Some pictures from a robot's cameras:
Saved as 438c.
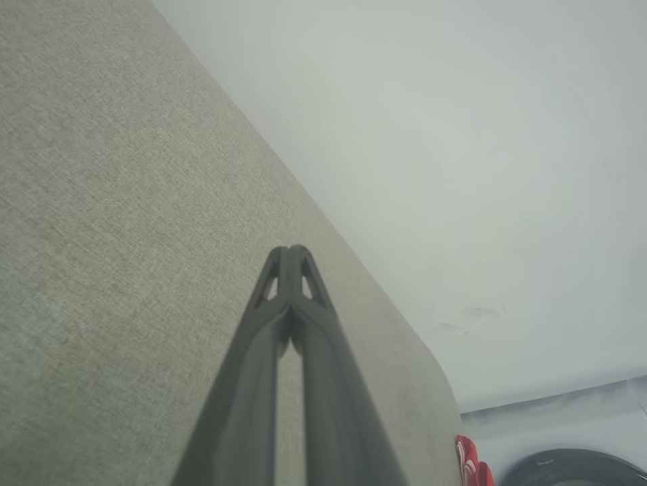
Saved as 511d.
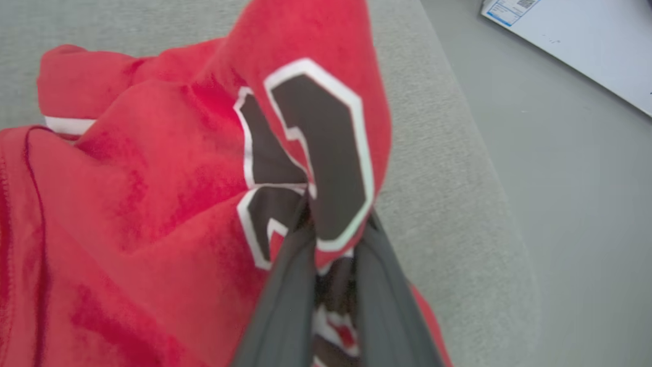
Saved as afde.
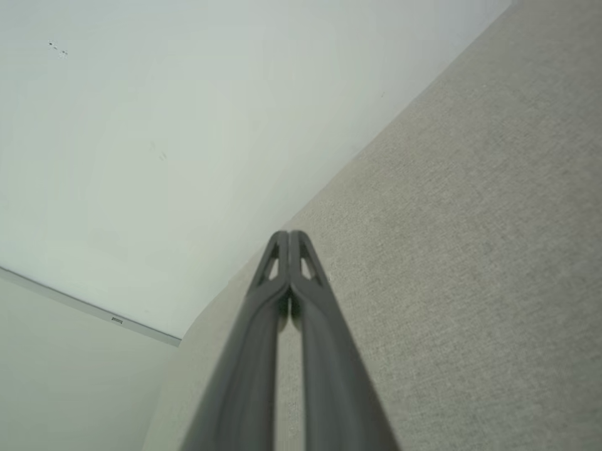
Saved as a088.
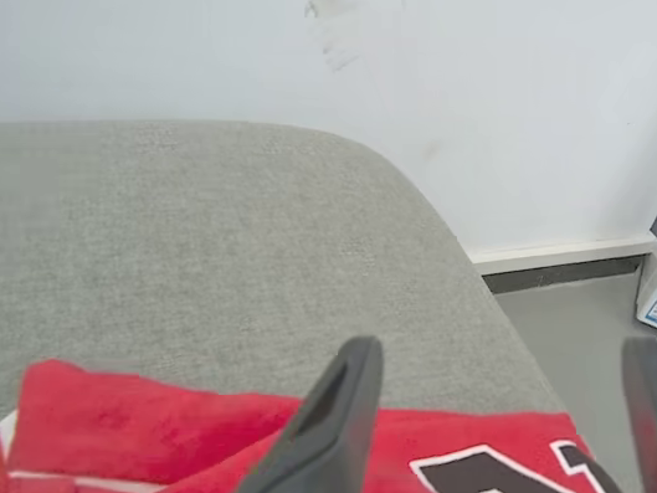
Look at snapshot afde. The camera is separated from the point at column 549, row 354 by 0.151 m.
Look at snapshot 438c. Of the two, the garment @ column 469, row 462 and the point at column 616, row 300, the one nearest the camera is the garment @ column 469, row 462.
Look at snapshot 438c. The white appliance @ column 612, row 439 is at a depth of 0.936 m.
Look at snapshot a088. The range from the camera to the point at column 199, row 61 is 0.514 m.
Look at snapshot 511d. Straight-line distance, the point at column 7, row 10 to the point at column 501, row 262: 0.338 m.
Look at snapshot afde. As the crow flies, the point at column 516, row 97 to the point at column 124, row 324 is 1.234 m.
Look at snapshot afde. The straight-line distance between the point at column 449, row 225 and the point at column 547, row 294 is 0.082 m.
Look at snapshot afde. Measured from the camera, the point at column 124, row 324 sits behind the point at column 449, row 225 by 0.829 m.
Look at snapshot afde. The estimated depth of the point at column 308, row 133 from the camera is 0.612 m.
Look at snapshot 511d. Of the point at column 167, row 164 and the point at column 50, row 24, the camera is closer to the point at column 167, row 164.
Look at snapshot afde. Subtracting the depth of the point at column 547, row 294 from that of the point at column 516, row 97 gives 0.084 m.
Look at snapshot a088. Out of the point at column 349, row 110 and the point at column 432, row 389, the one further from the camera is the point at column 349, row 110.
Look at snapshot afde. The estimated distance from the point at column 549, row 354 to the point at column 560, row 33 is 0.251 m.
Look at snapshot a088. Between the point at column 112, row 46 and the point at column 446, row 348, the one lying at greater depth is the point at column 112, row 46.
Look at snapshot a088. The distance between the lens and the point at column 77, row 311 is 0.254 m.
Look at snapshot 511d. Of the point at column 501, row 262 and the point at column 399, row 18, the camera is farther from the point at column 399, row 18.
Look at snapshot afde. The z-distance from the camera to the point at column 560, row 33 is 0.242 m.
